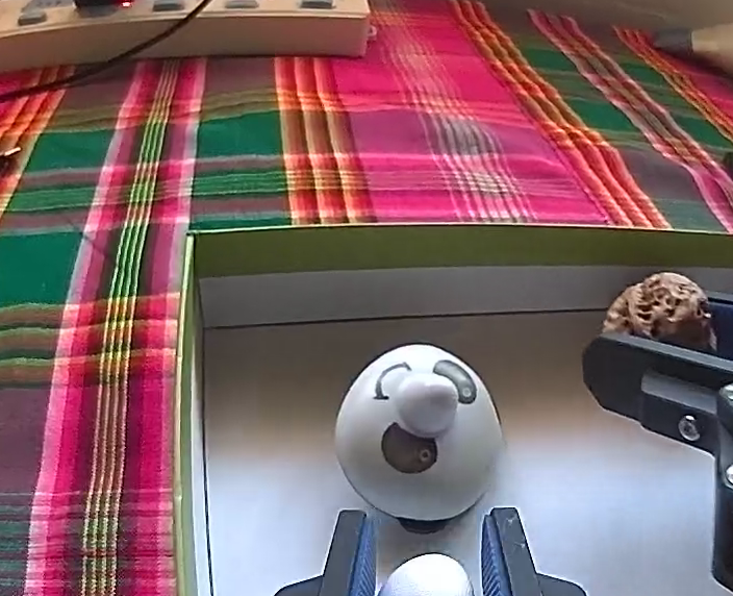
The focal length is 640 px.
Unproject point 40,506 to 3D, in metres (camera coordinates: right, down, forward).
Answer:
(-0.082, 0.049, 0.138)

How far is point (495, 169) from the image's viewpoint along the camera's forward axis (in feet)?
0.88

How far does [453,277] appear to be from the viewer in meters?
0.18

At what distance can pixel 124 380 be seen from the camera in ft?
0.55

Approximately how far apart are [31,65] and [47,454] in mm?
261

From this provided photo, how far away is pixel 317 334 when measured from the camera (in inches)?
7.27

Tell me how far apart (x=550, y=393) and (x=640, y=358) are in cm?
5.1

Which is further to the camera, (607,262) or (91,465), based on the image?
(607,262)

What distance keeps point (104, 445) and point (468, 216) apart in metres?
0.15

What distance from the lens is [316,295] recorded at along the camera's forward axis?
181mm

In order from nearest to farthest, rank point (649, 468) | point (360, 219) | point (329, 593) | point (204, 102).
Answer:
point (329, 593) < point (649, 468) < point (360, 219) < point (204, 102)

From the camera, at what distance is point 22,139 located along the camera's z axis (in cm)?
25.8

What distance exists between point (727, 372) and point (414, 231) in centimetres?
9.0

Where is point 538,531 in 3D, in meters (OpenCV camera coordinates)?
(0.042, 0.057, 0.145)

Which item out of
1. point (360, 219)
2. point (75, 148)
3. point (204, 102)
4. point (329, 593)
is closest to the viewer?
point (329, 593)

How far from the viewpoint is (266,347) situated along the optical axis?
0.588 feet

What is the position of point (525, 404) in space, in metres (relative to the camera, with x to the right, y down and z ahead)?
(0.044, 0.029, 0.173)

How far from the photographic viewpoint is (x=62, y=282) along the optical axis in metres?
0.19

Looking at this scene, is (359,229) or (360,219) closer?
(359,229)

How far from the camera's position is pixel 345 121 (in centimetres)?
27.9

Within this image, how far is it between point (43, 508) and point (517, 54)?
0.36 m

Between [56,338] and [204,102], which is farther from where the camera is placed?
[204,102]
